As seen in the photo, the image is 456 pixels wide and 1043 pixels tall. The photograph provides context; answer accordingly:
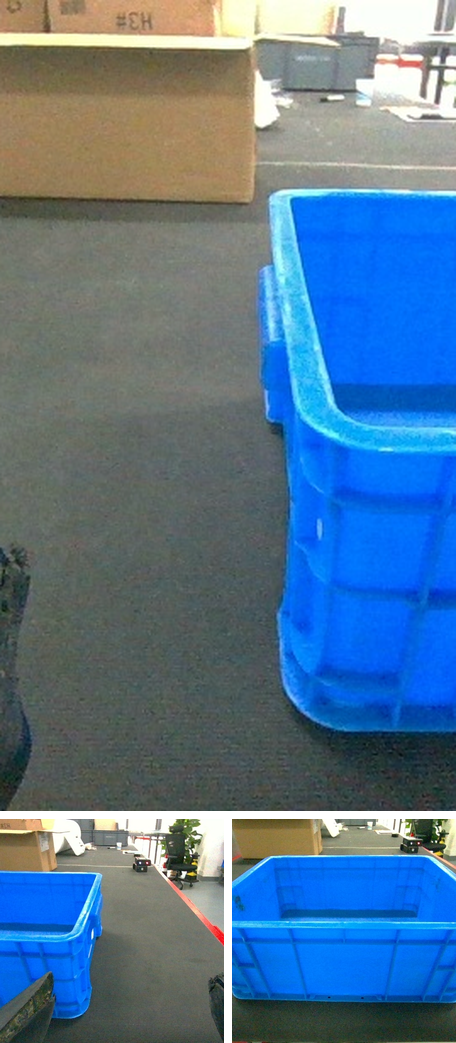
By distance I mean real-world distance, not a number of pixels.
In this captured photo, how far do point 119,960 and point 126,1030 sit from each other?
178 mm

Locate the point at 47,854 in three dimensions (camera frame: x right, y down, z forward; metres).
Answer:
(-0.408, -0.486, 1.200)

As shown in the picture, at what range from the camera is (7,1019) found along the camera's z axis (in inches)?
2.58

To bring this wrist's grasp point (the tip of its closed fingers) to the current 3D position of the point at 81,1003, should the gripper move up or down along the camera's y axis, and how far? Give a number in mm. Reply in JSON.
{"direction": "down", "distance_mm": 101}

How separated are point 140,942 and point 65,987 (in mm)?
295

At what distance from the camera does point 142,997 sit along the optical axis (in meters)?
0.360

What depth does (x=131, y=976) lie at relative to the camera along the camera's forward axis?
41.0 centimetres

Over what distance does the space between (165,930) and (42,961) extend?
0.442 meters

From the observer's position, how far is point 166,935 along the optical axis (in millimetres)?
565

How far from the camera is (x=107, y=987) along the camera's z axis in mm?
381

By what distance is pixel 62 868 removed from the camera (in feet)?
4.425

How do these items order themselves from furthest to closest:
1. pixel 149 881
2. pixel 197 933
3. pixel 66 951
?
pixel 149 881 → pixel 197 933 → pixel 66 951

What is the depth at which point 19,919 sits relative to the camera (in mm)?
575

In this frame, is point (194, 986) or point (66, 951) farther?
point (194, 986)

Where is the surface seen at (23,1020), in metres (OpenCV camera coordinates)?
(-0.034, 0.034, 0.071)

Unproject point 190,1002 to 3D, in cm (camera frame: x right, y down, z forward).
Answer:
(14.9, 13.7, 35.2)

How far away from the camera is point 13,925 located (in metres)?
0.570

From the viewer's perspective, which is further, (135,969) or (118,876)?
(118,876)

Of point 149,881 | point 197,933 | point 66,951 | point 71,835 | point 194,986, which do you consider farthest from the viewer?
point 71,835

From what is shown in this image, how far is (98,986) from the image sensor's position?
1.248ft

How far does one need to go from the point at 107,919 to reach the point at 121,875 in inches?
24.78

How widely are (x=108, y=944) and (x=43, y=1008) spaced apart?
42.8cm

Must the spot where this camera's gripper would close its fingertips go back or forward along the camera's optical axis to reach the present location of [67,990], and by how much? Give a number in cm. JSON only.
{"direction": "forward", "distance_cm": 18.4}

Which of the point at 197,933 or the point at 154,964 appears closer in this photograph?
the point at 154,964

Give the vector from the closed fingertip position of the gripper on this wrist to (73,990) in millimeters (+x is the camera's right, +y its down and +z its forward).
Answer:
(-68, 66, 186)

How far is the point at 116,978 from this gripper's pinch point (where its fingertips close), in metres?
0.311

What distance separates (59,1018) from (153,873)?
114.6 centimetres
